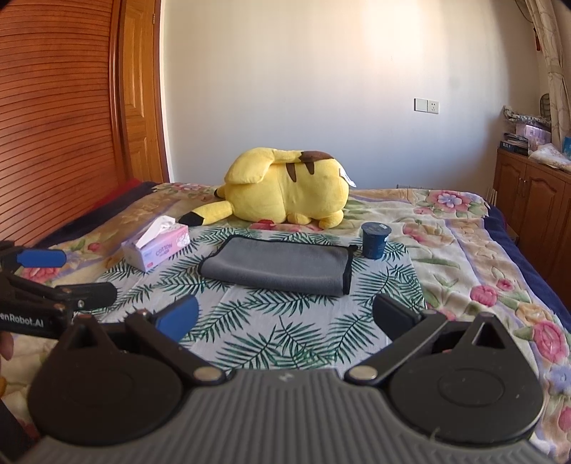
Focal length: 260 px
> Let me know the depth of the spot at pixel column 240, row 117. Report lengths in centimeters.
approx. 171.8 cm
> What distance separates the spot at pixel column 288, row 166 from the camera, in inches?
approx. 30.8 in
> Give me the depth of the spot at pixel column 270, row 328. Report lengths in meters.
approx. 0.390 m
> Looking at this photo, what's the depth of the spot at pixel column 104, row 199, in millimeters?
approx. 847 mm
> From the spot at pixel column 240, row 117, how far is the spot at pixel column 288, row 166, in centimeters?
approx. 116.9 cm
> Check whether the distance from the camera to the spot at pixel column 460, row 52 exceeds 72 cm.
yes
